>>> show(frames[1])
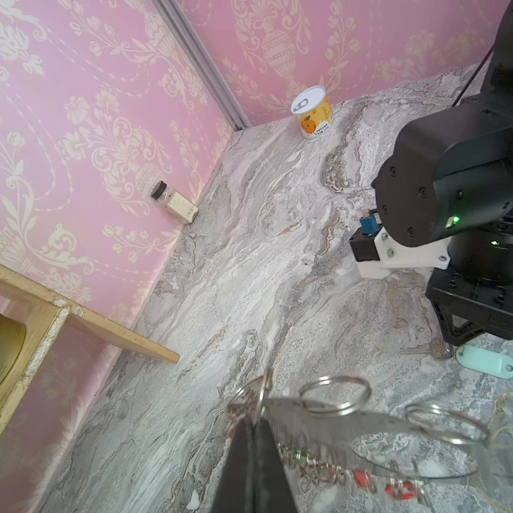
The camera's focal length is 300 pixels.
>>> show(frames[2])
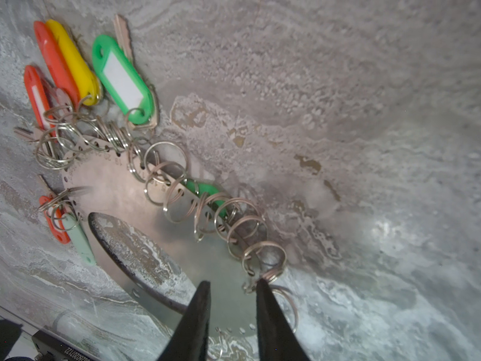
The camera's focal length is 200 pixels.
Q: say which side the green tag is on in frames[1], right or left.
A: right
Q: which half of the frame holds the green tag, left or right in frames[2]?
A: left
